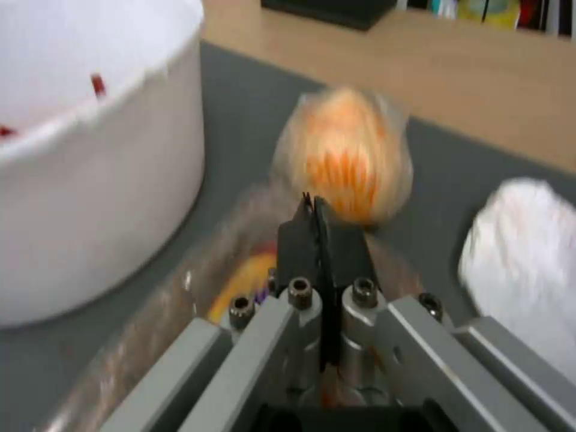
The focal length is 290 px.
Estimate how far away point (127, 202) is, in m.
0.158
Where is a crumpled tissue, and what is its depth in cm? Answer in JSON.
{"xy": [522, 264], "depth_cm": 16.3}
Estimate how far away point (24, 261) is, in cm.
13.6
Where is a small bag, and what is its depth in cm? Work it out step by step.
Location: (345, 153)
Opposite edges: (289, 119), (411, 183)
Apparent size = sqrt((411 - 289)^2 + (183 - 119)^2) = 138 px
Actual size ≈ 8.5 cm
Distance = focal length * actual size / apparent size = 290 * 8.5 / 138 = 17.9 cm
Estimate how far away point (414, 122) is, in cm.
27.1
